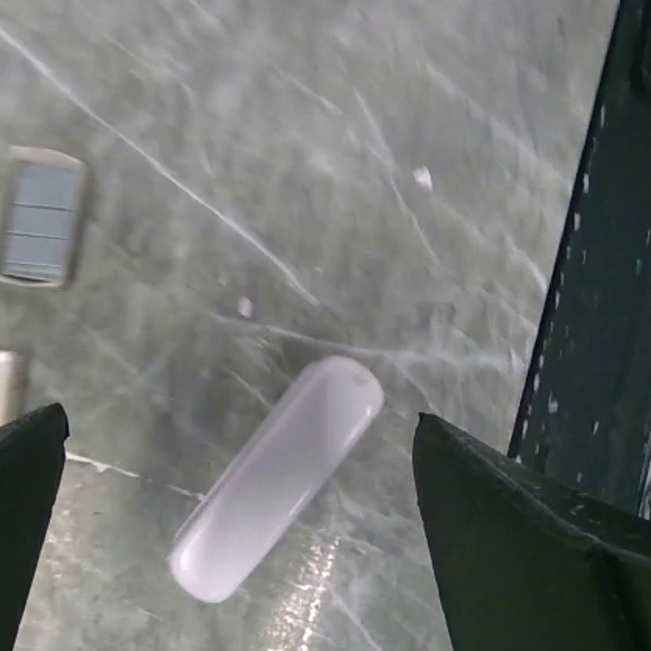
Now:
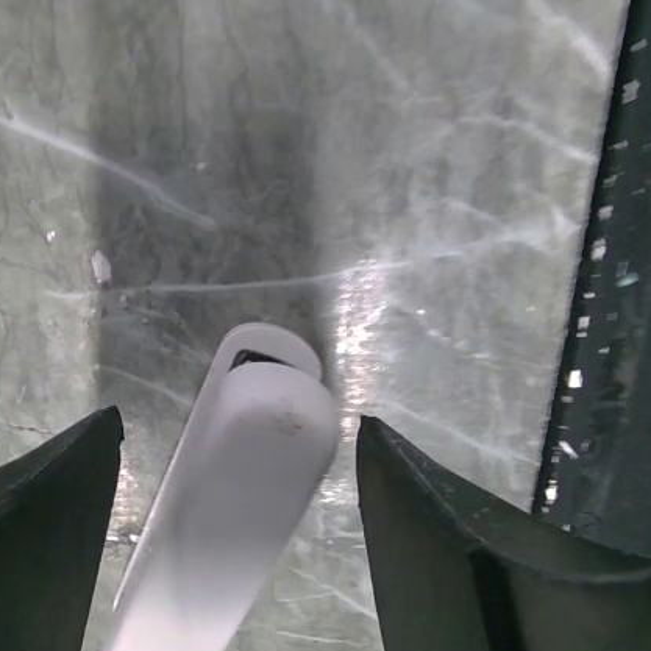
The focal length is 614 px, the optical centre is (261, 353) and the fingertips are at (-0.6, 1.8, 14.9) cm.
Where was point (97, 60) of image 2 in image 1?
[279, 202]
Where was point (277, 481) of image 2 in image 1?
[343, 417]
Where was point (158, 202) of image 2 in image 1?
[290, 281]
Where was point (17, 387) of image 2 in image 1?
[166, 364]
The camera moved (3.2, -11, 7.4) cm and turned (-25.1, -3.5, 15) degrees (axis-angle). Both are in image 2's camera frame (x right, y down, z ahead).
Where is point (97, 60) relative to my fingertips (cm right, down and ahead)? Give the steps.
Match in image 1: (279, 202)
Lens distortion: small
Without the rotation = (279, 202) rotated by (25.1, 3.5, -15) degrees = (235, -145)
Shift in y = -145 - 60 = -205 px
Pixels from centre = -145 - 353 = -498 px
Depth = (focal length * move down - pixels from centre * move ahead) / shift = (614 * (-11) - (-498) * 7.4) / (-205) = (-6754 - (-3685.2)) / (-205) = -3068.8 / (-205) = 15.0 cm
Right of the camera = (x - centre x) * depth / focal length = (97 - 261) * 15.0 / 614 = -4.0 cm
Down from the camera = (y - centre y) * depth / focal length = (60 - 353) * 15.0 / 614 = -7.2 cm
From the fingertips = (right, down, depth) - fingertips = (-4.0, -7.2, 15.0) - (-0.6, 1.8, 14.9) = (-3.4, -9.0, 0.1) cm
If I closed now, would that point be between the fingertips? no
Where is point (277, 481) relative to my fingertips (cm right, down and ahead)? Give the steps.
Match in image 1: (343, 417)
Lens distortion: small
Without the rotation = (343, 417) rotated by (25.1, 3.5, -15) degrees = (366, 111)
Shift in y = 111 - 481 = -370 px
Pixels from centre = 111 - 353 = -242 px
Depth = (focal length * move down - pixels from centre * move ahead) / shift = (614 * (-11) - (-242) * 7.4) / (-370) = (-6754 - (-1790.8)) / (-370) = -4963.2 / (-370) = 13.4 cm
Right of the camera = (x - centre x) * depth / focal length = (277 - 261) * 13.4 / 614 = 0.3 cm
Down from the camera = (y - centre y) * depth / focal length = (481 - 353) * 13.4 / 614 = 2.8 cm
From the fingertips = (right, down, depth) - fingertips = (0.3, 2.8, 13.4) - (-0.6, 1.8, 14.9) = (0.9, 1.0, -1.5) cm
If I closed now, would that point be between the fingertips? yes
